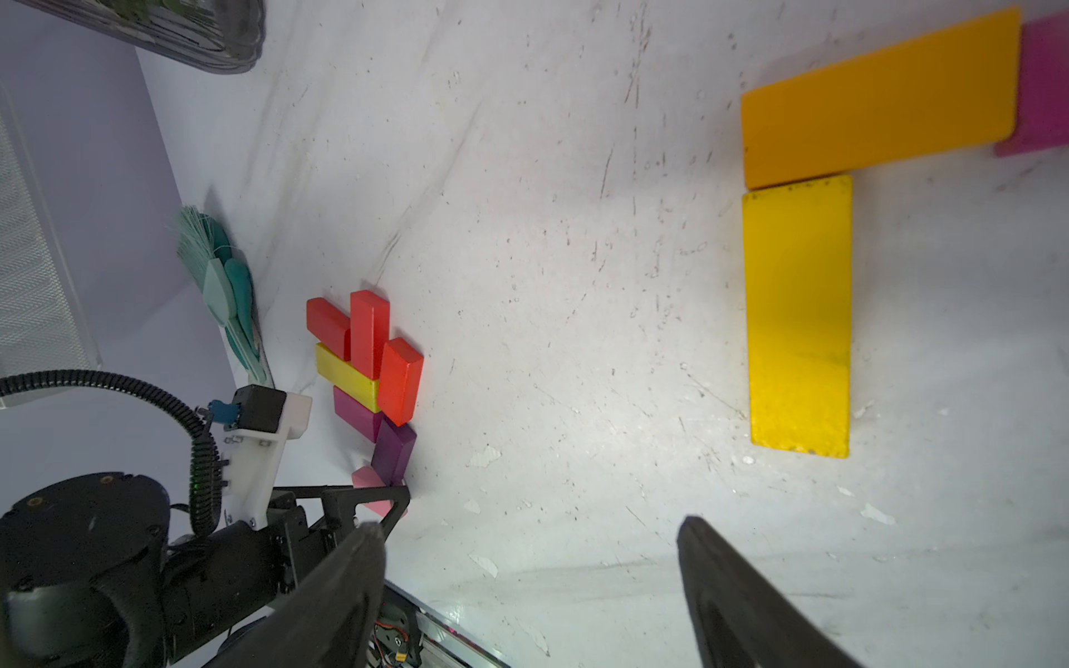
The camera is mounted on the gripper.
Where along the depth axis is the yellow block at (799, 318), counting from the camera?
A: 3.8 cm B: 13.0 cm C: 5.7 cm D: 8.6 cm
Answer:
B
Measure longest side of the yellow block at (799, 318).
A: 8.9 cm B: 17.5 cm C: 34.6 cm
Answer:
A
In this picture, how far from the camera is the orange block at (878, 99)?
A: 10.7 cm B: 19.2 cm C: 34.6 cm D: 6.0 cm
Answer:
A
